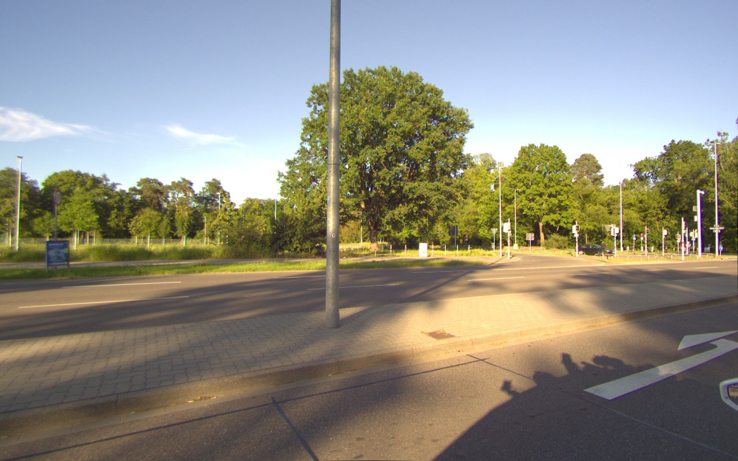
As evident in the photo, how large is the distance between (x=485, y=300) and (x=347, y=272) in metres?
7.42

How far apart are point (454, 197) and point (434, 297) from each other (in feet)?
109

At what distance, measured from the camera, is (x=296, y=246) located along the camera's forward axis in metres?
26.4

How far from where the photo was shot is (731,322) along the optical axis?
674cm

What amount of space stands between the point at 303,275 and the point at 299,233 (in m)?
13.1

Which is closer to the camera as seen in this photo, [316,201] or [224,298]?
[224,298]

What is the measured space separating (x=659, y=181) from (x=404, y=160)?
65358 mm

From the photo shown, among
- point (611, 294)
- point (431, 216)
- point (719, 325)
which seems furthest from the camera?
point (431, 216)

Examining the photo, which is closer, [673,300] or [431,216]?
[673,300]

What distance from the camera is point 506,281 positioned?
39.3 ft

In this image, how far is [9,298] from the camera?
8.08 m

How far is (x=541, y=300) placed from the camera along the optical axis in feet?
25.8

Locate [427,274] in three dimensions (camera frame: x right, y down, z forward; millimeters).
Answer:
(2040, 1463, 13975)

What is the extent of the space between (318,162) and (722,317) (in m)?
39.3

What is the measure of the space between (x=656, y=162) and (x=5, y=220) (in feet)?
353

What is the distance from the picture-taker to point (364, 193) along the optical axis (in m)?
45.7

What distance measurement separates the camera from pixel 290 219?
2653cm

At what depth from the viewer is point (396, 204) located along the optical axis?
44676 mm

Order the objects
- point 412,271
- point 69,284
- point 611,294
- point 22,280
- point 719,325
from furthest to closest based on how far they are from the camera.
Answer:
point 412,271 → point 22,280 → point 69,284 → point 611,294 → point 719,325

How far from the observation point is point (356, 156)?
3720 cm

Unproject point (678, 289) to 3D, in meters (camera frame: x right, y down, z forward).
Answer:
(8.12, 1.43, 10.02)

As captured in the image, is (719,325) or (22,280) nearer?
(719,325)

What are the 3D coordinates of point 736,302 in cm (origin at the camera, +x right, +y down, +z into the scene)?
(841, 154, 874)
